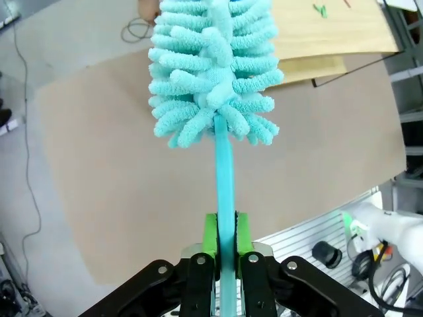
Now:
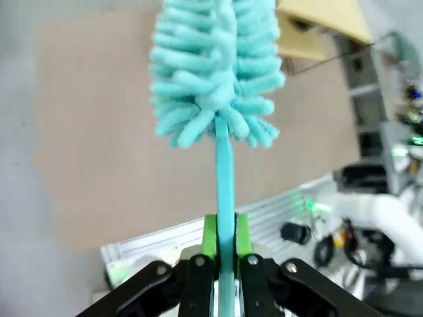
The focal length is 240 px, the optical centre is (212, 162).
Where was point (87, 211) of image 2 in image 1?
[107, 252]
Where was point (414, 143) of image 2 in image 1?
out of view
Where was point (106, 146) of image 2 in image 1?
[114, 200]
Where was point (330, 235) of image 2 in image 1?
[370, 251]
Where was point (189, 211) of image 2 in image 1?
hidden
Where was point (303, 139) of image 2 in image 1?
[330, 162]
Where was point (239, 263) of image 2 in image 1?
on the gripper
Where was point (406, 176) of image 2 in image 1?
out of view
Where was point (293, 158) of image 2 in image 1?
[317, 185]
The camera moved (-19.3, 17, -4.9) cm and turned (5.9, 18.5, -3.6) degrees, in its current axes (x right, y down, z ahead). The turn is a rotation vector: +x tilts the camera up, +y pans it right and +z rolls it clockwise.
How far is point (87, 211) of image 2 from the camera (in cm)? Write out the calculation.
Same point in image 1: (107, 252)
Lens distortion: too large to triangulate
Depth ≈ 49.2 cm
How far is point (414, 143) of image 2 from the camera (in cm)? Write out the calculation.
Same point in image 1: out of view, so can't triangulate
Depth ≈ 163.3 cm
